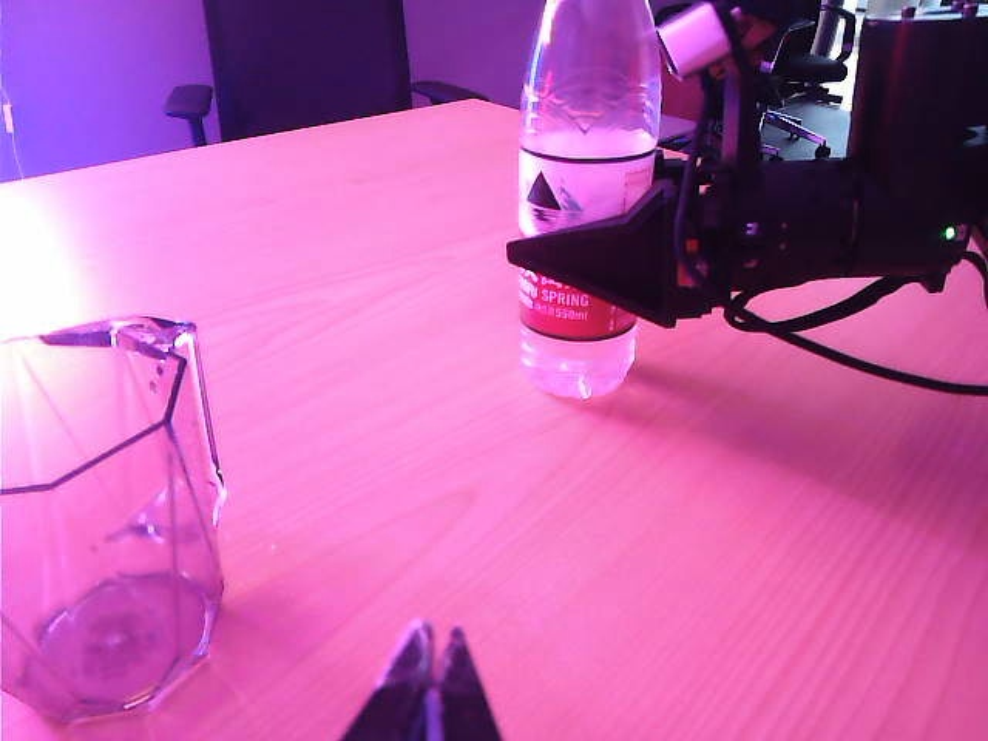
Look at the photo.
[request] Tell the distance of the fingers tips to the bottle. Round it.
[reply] 26 cm.
